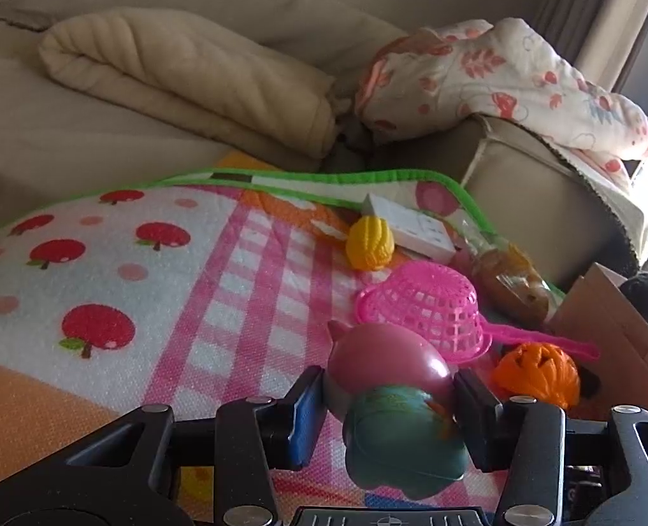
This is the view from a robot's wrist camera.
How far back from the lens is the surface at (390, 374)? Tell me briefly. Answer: It's about 0.131 meters away.
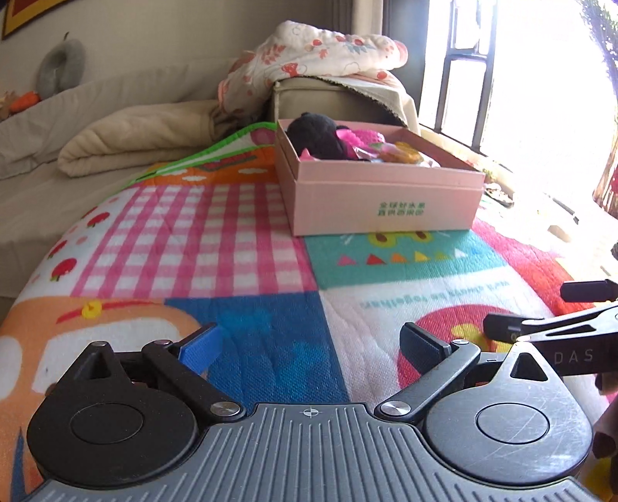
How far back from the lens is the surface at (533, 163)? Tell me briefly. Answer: It's about 1.784 meters away.
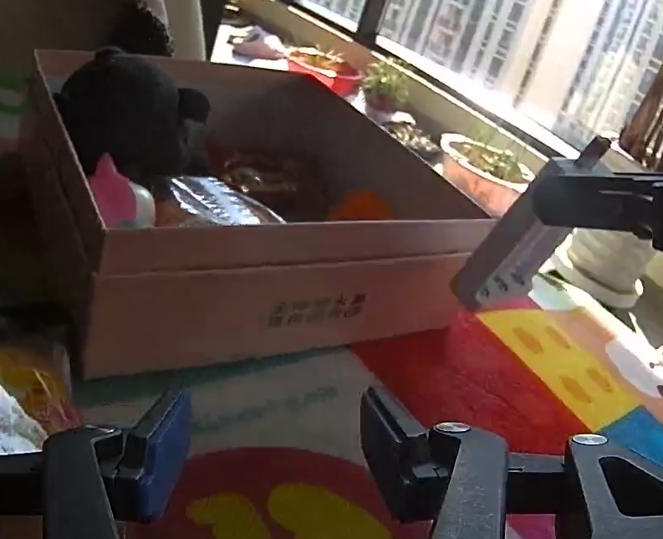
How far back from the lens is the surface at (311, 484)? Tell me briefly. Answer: It's about 0.221 meters away.
